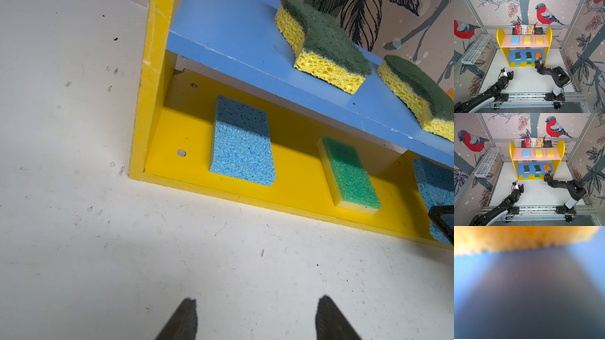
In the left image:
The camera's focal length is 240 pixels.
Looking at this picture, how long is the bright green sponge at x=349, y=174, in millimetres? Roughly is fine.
119 mm.
